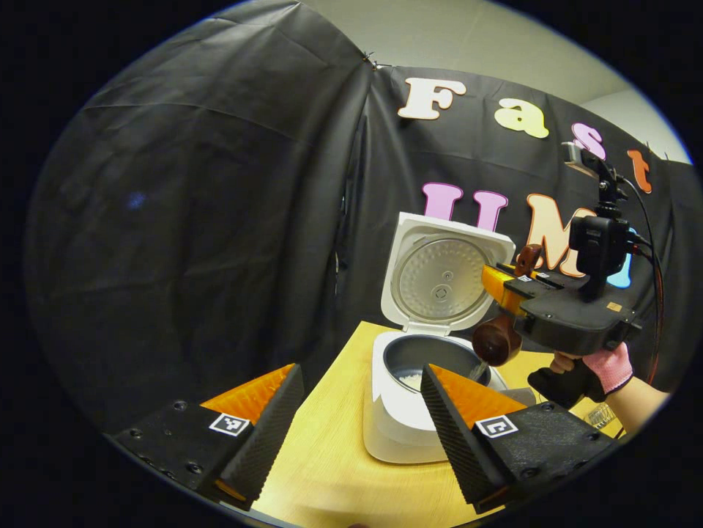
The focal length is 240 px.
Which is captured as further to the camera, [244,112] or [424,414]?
[244,112]

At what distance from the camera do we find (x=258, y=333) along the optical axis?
59.2 cm

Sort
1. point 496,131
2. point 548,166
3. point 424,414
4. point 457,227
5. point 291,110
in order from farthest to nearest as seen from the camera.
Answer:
point 496,131
point 548,166
point 291,110
point 457,227
point 424,414

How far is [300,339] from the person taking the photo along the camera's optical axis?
2.529 ft

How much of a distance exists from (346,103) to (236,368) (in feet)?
3.378

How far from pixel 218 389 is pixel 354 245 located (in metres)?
0.664

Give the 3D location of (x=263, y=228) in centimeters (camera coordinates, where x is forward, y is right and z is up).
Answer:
(53.4, -21.4, 9.7)

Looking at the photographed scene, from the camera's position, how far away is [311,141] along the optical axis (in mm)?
592

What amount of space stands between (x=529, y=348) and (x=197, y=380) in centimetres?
109.8

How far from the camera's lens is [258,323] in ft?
1.929

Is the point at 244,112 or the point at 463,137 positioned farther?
the point at 463,137

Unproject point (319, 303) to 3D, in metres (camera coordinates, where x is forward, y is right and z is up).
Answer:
(0.805, -0.113, -0.159)

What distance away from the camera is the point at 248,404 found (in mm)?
86

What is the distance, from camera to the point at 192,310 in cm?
38.6

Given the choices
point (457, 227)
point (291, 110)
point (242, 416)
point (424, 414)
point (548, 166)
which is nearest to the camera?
point (242, 416)

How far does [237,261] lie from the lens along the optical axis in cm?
48.2

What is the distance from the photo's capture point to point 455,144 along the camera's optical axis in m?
0.698

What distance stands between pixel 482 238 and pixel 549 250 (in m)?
0.527

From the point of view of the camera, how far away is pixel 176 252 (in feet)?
1.104

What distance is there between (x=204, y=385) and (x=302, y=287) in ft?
1.481

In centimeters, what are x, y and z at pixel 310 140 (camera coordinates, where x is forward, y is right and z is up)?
(58.7, -12.3, 40.7)

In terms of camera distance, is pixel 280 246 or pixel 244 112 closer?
pixel 244 112

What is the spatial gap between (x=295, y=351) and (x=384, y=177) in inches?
30.48
